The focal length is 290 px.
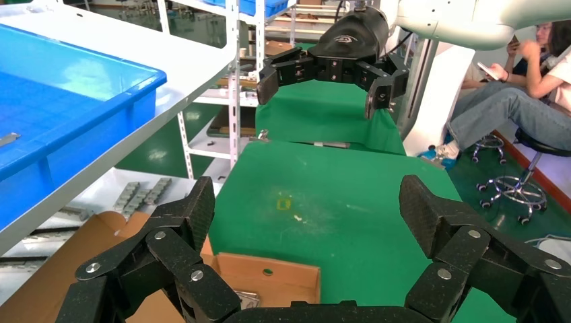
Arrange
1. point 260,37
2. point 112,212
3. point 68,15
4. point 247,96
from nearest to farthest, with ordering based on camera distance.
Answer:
point 112,212
point 68,15
point 260,37
point 247,96

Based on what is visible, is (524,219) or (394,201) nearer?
(394,201)

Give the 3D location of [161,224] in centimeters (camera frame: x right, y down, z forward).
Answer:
(-4.7, 2.2, 11.1)

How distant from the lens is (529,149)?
234.9 centimetres

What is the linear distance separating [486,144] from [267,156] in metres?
2.413

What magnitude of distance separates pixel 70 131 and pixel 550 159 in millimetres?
2902

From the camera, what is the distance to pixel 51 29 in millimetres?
553

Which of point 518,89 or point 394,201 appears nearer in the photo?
point 394,201

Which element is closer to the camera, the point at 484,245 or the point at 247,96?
the point at 484,245

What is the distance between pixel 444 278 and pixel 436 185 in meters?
0.778

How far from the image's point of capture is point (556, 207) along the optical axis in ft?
6.581

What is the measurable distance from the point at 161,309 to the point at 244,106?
1245mm

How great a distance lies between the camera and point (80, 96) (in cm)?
41.7

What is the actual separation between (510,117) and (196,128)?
2113 mm

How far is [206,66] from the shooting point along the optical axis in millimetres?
590

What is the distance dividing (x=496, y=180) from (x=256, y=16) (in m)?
1.947

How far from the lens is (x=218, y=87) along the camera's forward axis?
1587 mm

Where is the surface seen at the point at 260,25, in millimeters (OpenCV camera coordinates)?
(-100, -540, 1129)

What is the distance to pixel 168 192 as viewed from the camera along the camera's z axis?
2.838 ft

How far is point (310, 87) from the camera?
1342 millimetres

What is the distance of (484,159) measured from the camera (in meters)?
2.426

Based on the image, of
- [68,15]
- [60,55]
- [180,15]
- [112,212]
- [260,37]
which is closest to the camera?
[60,55]

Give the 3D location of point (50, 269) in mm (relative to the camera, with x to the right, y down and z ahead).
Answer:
(-327, 145, 403)
